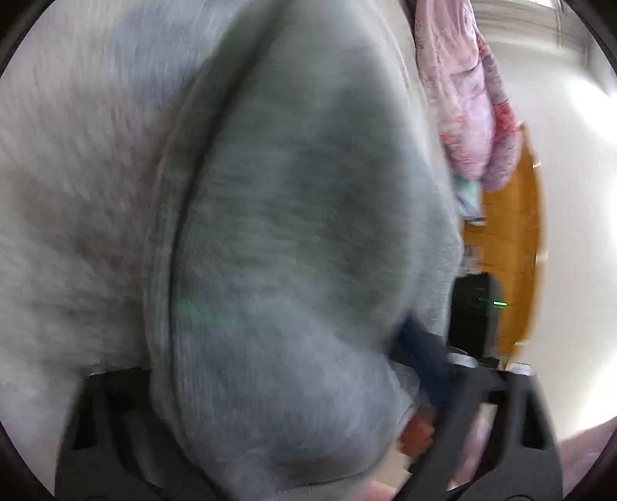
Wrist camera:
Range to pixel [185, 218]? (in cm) 6.7 cm
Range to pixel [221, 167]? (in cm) 6.9 cm
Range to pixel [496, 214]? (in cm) 107.4 cm
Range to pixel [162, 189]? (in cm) 6.6 cm
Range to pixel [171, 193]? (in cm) 6.6 cm
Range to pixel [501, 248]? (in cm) 102.2 cm
